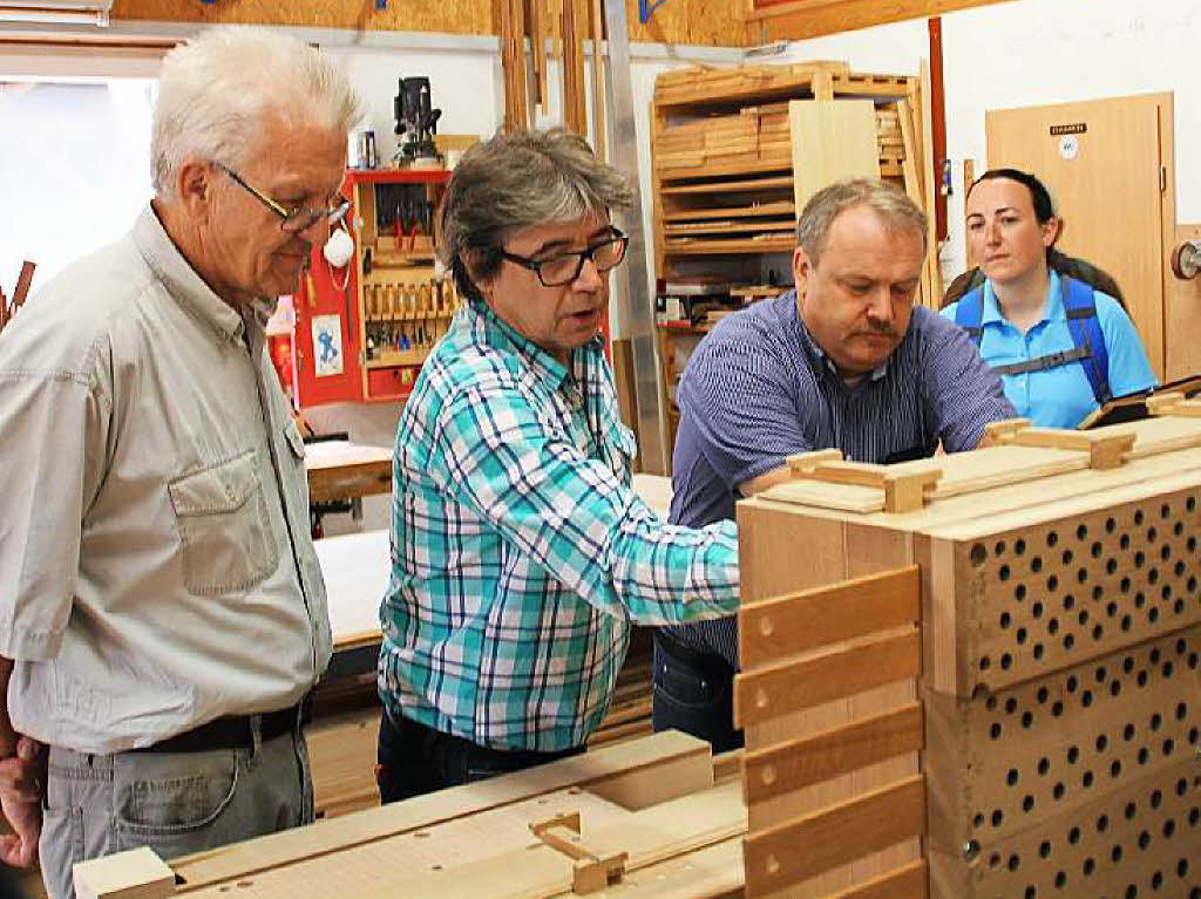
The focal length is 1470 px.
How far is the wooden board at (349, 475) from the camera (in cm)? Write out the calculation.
Opposite edges: (305, 466), (392, 466)
Actual size ≈ 31.7 cm
Size in pixels = 392 − 305 = 87 px
Distance from the camera = focal length × actual size ÷ size in pixels = 1470 × 31.7 ÷ 87 = 535.6 cm
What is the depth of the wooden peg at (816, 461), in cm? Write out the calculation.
Opposite edges: (787, 467), (843, 458)
Actual size ≈ 5.4 cm
Size in pixels = √((843 − 787)² + (467 − 458)²) = 57 px
Distance from the camera = focal length × actual size ÷ size in pixels = 1470 × 5.4 ÷ 57 = 139.3 cm
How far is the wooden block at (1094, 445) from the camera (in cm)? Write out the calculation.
Opposite edges: (1012, 442), (1133, 443)
Actual size ≈ 12.0 cm
Size in pixels = √((1133 − 1012)² + (443 − 442)²) = 121 px
Distance from the camera = focal length × actual size ÷ size in pixels = 1470 × 12.0 ÷ 121 = 145.8 cm
